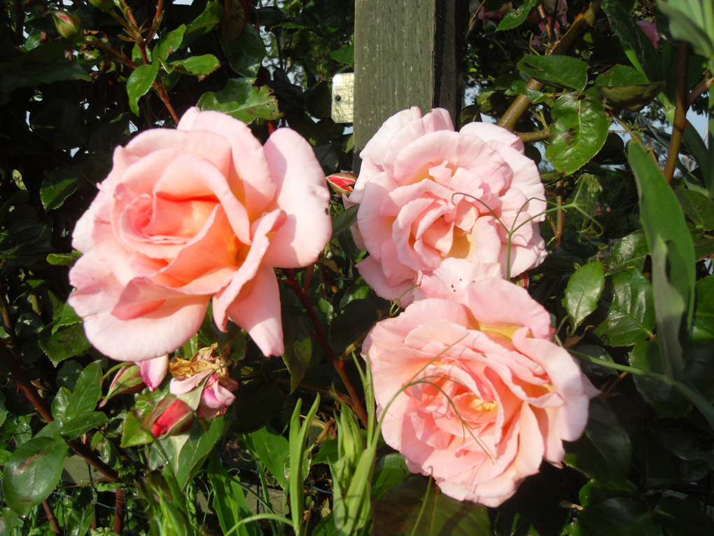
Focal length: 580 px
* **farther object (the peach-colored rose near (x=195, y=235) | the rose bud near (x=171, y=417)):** rose bud
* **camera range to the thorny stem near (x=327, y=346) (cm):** 29.2
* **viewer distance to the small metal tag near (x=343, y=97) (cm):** 45.1
